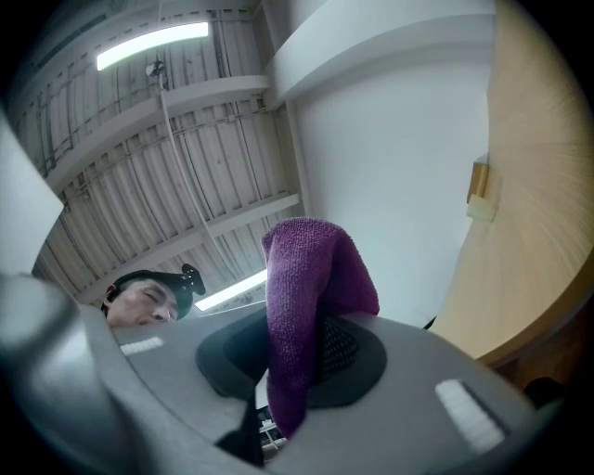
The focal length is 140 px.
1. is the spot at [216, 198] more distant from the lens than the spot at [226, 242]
nope
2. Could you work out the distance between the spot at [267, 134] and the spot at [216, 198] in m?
About 1.08 m.
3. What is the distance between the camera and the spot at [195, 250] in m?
Roughly 1.71 m from the viewpoint.
